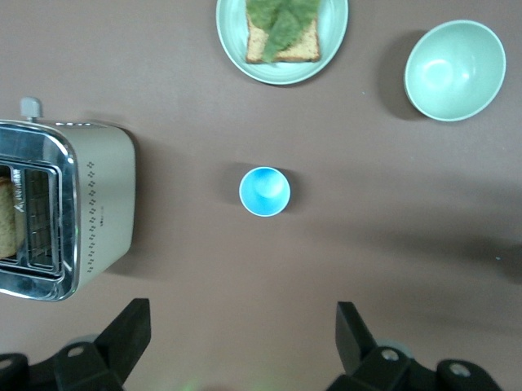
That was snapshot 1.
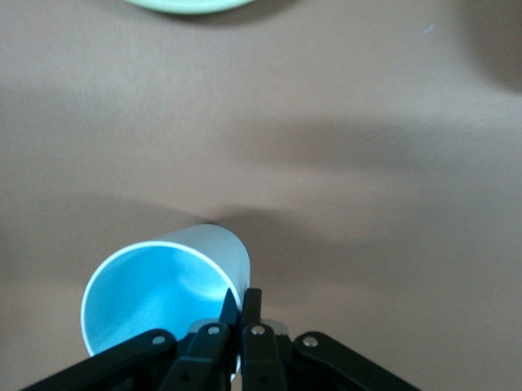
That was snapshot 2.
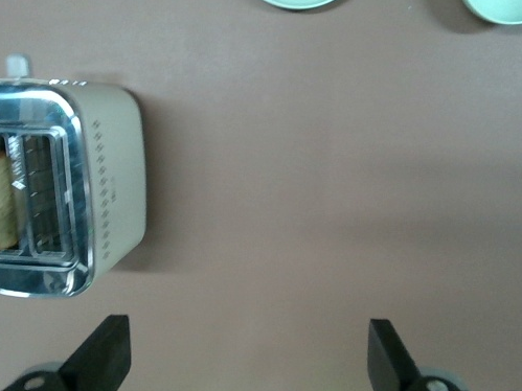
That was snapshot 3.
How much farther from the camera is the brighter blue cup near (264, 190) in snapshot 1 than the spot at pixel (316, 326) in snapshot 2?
30.4 centimetres.
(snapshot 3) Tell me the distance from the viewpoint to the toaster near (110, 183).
Approximately 49.6 centimetres.
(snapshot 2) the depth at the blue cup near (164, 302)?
Approximately 21.1 centimetres.
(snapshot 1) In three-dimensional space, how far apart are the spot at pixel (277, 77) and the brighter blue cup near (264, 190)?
Approximately 19.0 centimetres.
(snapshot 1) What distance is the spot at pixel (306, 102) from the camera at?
Approximately 52.5 centimetres.
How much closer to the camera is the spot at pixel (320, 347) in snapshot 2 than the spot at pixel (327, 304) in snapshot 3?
53.5 centimetres.
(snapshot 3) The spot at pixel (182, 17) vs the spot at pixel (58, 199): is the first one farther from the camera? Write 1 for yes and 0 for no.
1
